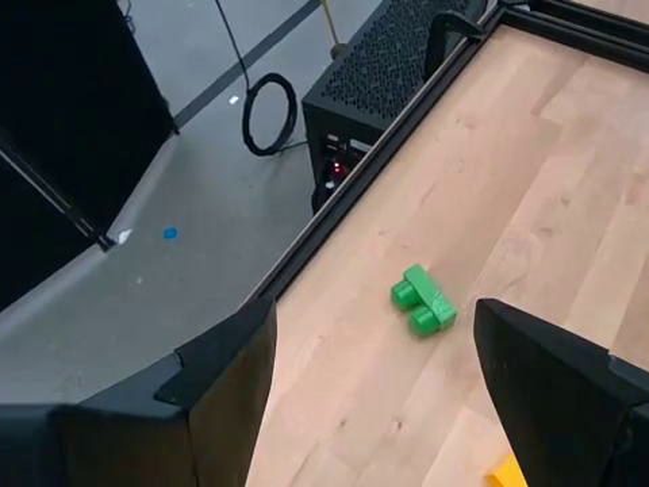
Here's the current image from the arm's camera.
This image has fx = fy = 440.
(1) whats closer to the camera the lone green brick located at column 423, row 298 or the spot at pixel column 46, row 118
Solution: lone green brick located at column 423, row 298
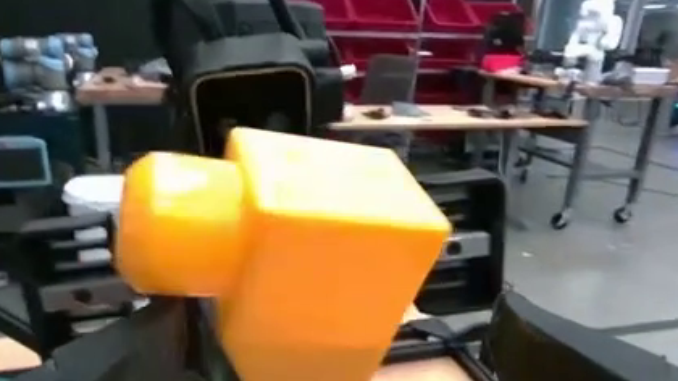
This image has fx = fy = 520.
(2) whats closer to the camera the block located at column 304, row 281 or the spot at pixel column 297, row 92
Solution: block located at column 304, row 281
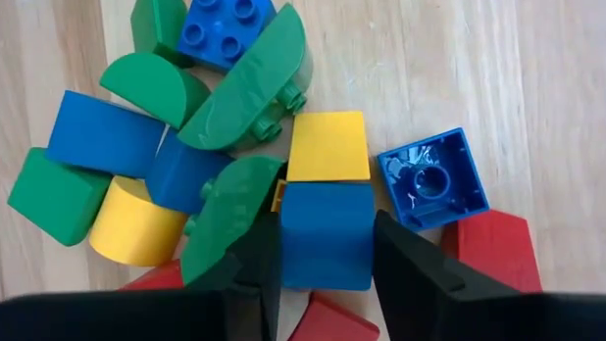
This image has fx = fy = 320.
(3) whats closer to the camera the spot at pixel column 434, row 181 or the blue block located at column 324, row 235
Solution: blue block located at column 324, row 235
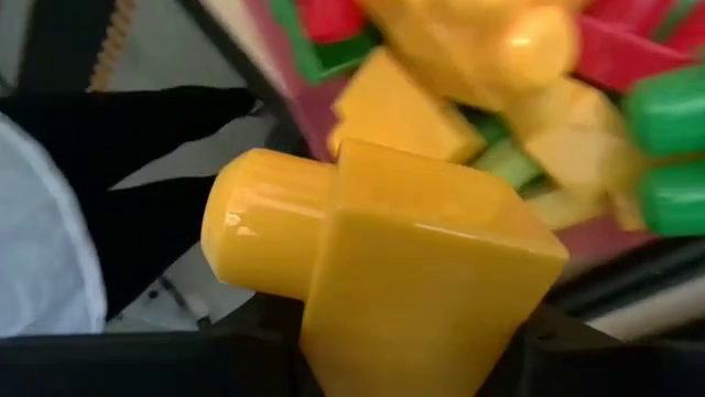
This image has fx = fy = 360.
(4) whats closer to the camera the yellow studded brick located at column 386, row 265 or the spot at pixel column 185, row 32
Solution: yellow studded brick located at column 386, row 265
